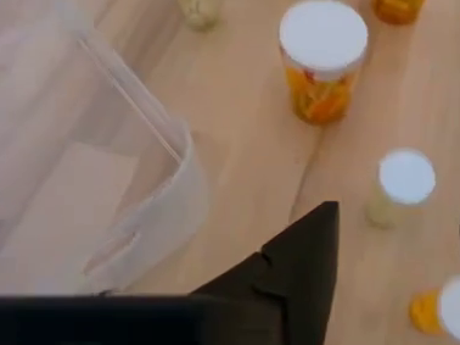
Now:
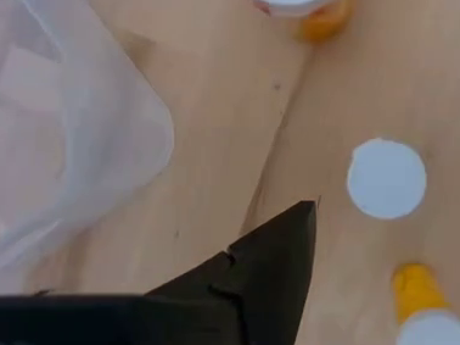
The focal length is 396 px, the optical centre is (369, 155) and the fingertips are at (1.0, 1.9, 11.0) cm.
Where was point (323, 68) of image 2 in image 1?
[330, 144]
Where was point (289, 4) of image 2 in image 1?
[326, 70]
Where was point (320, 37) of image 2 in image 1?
[327, 121]
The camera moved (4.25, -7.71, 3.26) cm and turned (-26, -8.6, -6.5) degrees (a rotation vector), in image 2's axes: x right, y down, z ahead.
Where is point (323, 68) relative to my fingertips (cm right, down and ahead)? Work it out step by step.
Same point in image 1: (330, 144)
Lens distortion: small
Corrected for the turn = (330, 144) rotated by (26, 8.6, 6.5) degrees = (402, -53)
Parallax in y = -53 - 68 = -121 px
Pixels from centre = -53 - 155 = -208 px
Depth = (focal length * move down - pixels from centre * move ahead) / parallax = (396 * (-7.71) - (-208) * 3.26) / (-121) = (-3053.16 - (-678.08)) / (-121) = -2375.08 / (-121) = 19.6 cm
Right of the camera = (x - centre x) * depth / focal length = (323 - 369) * 19.6 / 396 = -2.3 cm
Down from the camera = (y - centre y) * depth / focal length = (68 - 155) * 19.6 / 396 = -4.3 cm
Offset = (right, down, depth) - fingertips = (-2.3, -4.3, 19.6) - (1.0, 1.9, 11.0) = (-3.3, -6.2, 8.6) cm
Between the fingers? no
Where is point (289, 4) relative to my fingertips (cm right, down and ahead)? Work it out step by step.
Same point in image 1: (326, 70)
Lens distortion: small
Corrected for the turn = (326, 70) rotated by (26, 8.6, 6.5) degrees = (408, -157)
Parallax in y = -157 - 4 = -161 px
Pixels from centre = -157 - 155 = -312 px
Depth = (focal length * move down - pixels from centre * move ahead) / parallax = (396 * (-7.71) - (-312) * 3.26) / (-161) = (-3053.16 - (-1017.12)) / (-161) = -2036.04 / (-161) = 12.6 cm
Right of the camera = (x - centre x) * depth / focal length = (289 - 369) * 12.6 / 396 = -2.5 cm
Down from the camera = (y - centre y) * depth / focal length = (4 - 155) * 12.6 / 396 = -4.8 cm
Offset = (right, down, depth) - fingertips = (-2.5, -4.8, 12.6) - (1.0, 1.9, 11.0) = (-3.5, -6.7, 1.6) cm
Between the fingers? no
